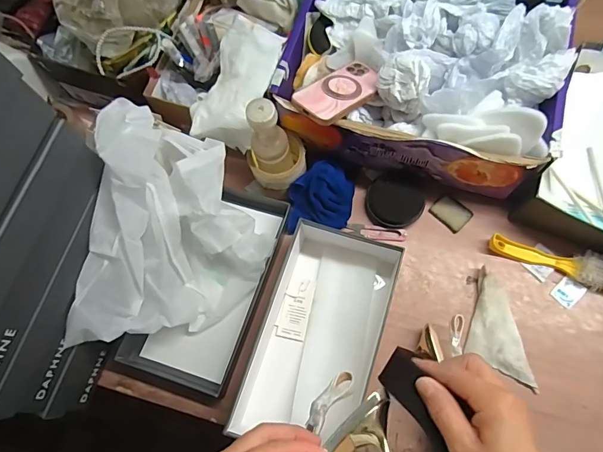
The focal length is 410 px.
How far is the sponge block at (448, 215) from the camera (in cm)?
66.3
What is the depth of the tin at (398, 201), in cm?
64.9
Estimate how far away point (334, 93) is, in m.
0.584
